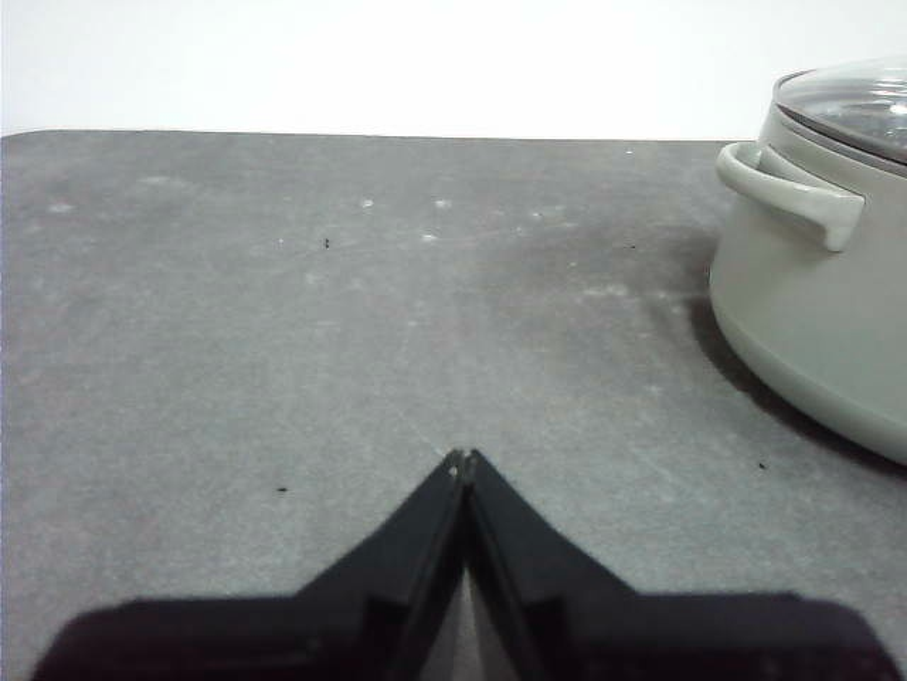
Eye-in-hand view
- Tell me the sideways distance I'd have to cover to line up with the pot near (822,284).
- Compared with the fingertips, the pot sits off to the side by 15.8 cm right.
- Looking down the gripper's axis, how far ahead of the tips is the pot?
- Looking down the gripper's axis, the fingertips are behind the pot by 16.1 cm.
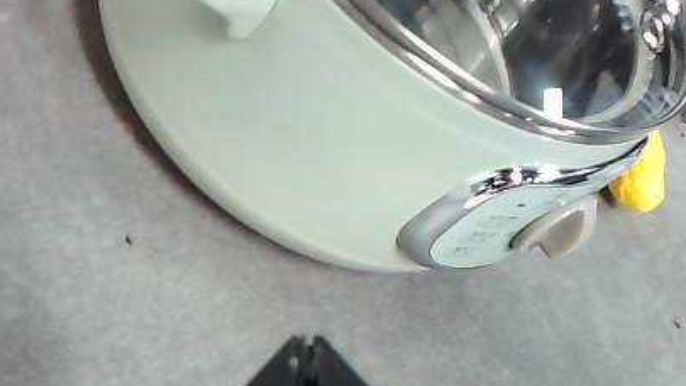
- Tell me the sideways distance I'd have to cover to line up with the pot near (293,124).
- Compared with the fingertips, the pot near (293,124) sits off to the side by 0.4 cm left.
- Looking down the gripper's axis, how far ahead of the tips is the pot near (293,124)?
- Looking down the gripper's axis, the fingertips are behind the pot near (293,124) by 15.1 cm.
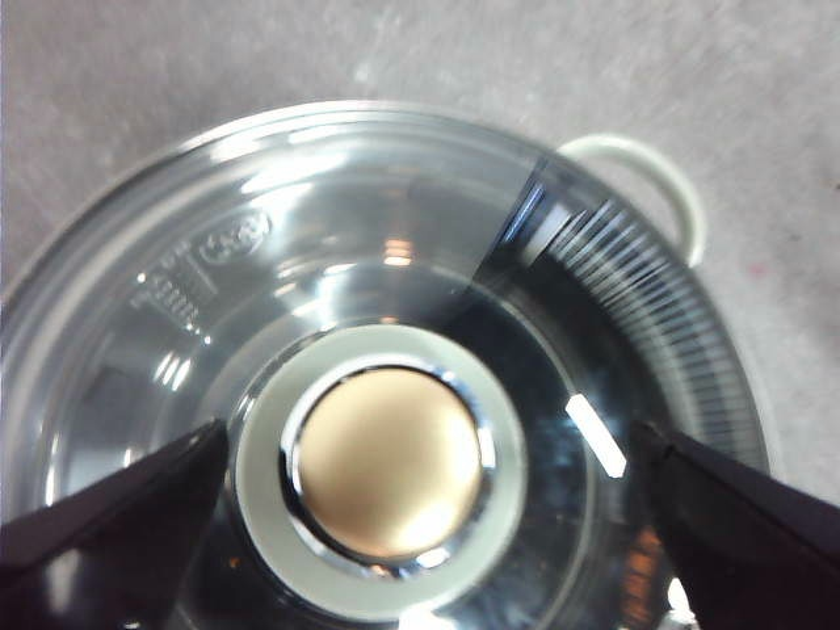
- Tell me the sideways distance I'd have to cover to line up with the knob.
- Compared with the fingertips, the knob sits off to the side by 1.0 cm left.
